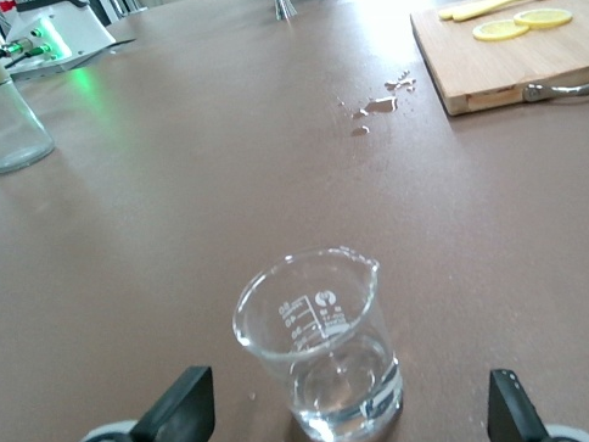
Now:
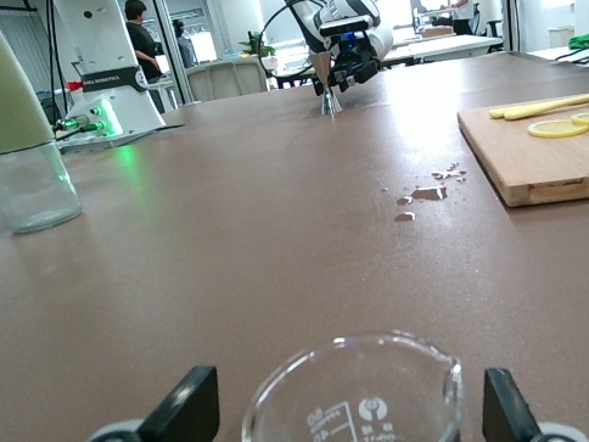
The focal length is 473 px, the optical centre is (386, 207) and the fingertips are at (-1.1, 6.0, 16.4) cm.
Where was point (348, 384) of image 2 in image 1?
[303, 284]
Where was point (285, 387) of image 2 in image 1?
[257, 294]
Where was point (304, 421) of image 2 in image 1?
[276, 312]
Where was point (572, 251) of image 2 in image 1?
[499, 155]
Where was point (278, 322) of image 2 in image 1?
[255, 237]
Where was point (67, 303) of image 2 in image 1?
[70, 236]
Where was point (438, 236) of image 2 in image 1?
[388, 149]
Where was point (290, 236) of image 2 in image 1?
[258, 158]
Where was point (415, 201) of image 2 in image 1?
[369, 114]
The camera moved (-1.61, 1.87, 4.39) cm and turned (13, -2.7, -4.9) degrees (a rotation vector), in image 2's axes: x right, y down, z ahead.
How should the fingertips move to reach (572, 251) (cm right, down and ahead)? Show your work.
Same point in image 1: (499, 155)
Lens distortion: small
Without the rotation = (499, 155) rotated by (-13, 2.7, 4.9) degrees = (523, 274)
Parallax in x = 523 - 572 = -49 px
Pixels from centre = 523 - 386 = 137 px
Depth = (focal length * move right - pixels from centre * move ahead) / parallax = (473 * (-1.61) - 137 * 4.39) / (-49) = (-761.53 - 601.43) / (-49) = -1362.96 / (-49) = 27.8 cm
Right of the camera = (x - centre x) * depth / focal length = (572 - 386) * 27.8 / 473 = 10.9 cm
Down from the camera = (y - centre y) * depth / focal length = (251 - 207) * 27.8 / 473 = 2.6 cm
Offset = (right, down, depth) - fingertips = (10.9, 2.6, 27.8) - (-1.1, 6.0, 16.4) = (12.0, -3.4, 11.4) cm
Would closing now pinch that exact spot? no
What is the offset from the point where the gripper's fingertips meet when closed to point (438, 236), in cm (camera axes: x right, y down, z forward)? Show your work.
Same point in image 1: (388, 149)
Lens distortion: small
Without the rotation = (388, 149) rotated by (-13, 2.7, 4.9) degrees = (411, 258)
Parallax in x = 411 - 438 = -27 px
Pixels from centre = 411 - 386 = 25 px
Depth = (focal length * move right - pixels from centre * move ahead) / parallax = (473 * (-1.61) - 25 * 4.39) / (-27) = (-761.53 - 109.75) / (-27) = -871.28 / (-27) = 32.3 cm
Right of the camera = (x - centre x) * depth / focal length = (438 - 386) * 32.3 / 473 = 3.6 cm
Down from the camera = (y - centre y) * depth / focal length = (236 - 207) * 32.3 / 473 = 2.0 cm
Offset = (right, down, depth) - fingertips = (3.6, 2.0, 32.3) - (-1.1, 6.0, 16.4) = (4.7, -4.0, 15.9) cm
Would closing now pinch that exact spot? no
